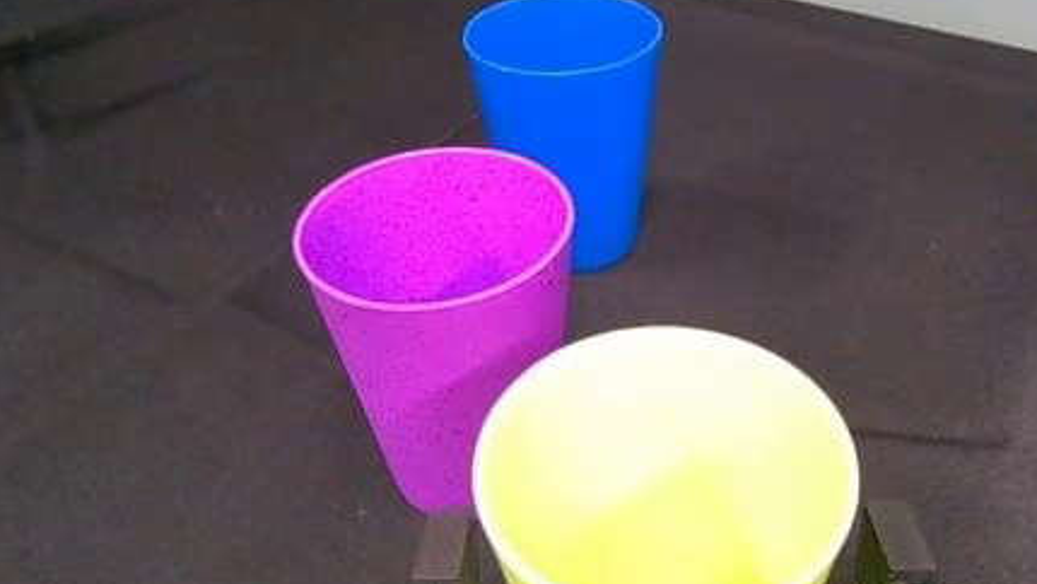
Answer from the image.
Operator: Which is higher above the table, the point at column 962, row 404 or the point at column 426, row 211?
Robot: The point at column 426, row 211
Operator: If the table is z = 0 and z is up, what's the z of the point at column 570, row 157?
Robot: 5.1cm
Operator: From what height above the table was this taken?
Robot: 20.6cm
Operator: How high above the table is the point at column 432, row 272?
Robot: 4.8cm
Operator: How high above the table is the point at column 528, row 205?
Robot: 7.1cm
